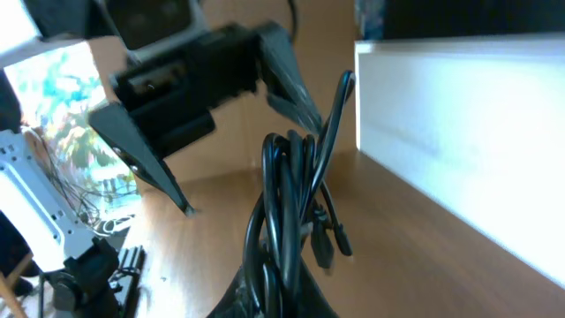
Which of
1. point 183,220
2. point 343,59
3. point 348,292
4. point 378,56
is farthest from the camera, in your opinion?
point 343,59

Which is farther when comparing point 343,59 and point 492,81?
point 343,59

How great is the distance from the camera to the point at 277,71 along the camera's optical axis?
198 mm

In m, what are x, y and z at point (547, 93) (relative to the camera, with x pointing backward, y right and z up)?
(-0.460, 0.434, 0.106)

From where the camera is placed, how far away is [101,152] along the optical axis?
246.6 centimetres

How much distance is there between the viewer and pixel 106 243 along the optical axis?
0.459 m

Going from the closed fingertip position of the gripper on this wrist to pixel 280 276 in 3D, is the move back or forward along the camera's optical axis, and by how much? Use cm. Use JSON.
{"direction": "back", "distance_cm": 2.4}

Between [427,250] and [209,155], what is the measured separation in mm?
724

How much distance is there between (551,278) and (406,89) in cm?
51.5

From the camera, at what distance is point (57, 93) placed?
2.247 metres

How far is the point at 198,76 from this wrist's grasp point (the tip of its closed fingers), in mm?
156

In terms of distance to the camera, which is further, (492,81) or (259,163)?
(259,163)

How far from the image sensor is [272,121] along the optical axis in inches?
40.30

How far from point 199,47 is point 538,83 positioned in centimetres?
55.7

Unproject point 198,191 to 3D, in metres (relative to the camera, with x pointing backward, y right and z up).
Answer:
(-0.942, -0.269, -0.107)

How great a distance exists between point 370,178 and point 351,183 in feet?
0.210

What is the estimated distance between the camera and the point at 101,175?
2526mm

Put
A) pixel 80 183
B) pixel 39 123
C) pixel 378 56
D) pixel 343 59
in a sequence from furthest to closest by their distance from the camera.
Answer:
pixel 80 183
pixel 39 123
pixel 343 59
pixel 378 56

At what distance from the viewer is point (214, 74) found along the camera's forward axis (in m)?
0.211

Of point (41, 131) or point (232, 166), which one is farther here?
point (41, 131)

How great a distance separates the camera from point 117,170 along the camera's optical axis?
2.549m

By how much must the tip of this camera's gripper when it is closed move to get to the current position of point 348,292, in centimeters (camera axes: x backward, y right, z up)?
(-42.2, 12.4, -20.8)

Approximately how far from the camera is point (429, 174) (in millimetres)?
765

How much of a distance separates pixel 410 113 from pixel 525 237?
0.392 metres

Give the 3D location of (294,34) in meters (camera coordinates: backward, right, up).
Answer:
(-0.929, 0.047, 0.402)

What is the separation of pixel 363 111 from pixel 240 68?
90.1cm

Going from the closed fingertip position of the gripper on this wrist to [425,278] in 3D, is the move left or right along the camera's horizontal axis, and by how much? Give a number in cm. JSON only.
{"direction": "right", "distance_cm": 27.2}
